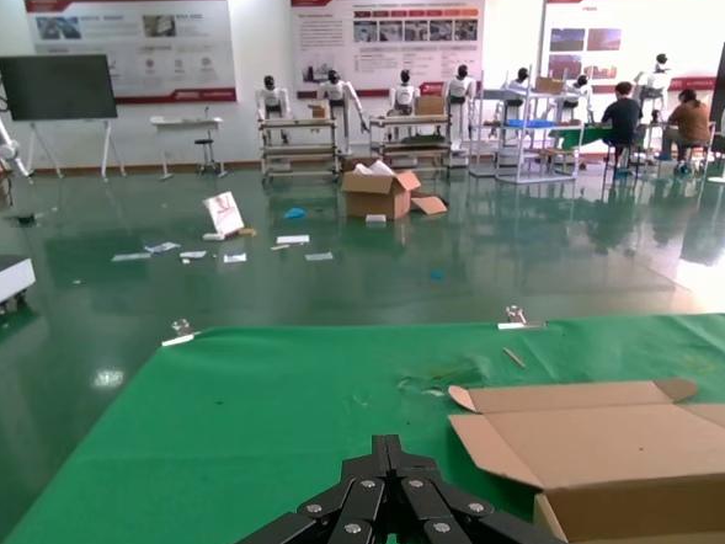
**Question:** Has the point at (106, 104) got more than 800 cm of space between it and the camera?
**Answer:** No.

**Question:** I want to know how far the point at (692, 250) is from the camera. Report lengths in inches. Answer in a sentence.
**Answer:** From where the picture was taken, the point at (692, 250) is about 130.1 in away.

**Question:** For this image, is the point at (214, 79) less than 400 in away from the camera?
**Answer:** Yes.

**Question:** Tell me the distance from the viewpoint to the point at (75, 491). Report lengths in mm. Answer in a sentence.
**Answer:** Seen from the camera, the point at (75, 491) lies at a depth of 500 mm.

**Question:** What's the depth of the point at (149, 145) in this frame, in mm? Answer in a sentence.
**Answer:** In camera coordinates, the point at (149, 145) has a depth of 5861 mm.

